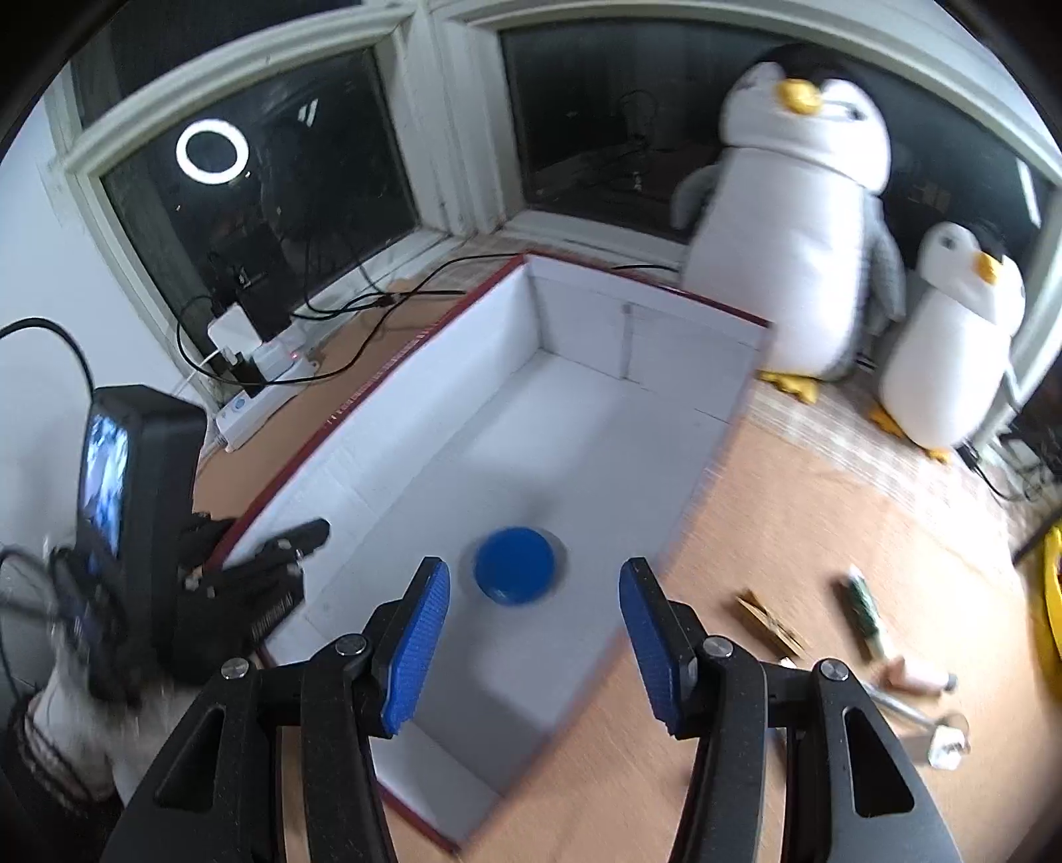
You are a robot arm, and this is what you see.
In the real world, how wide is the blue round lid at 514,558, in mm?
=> 49 millimetres
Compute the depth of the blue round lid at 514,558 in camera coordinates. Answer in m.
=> 0.243 metres
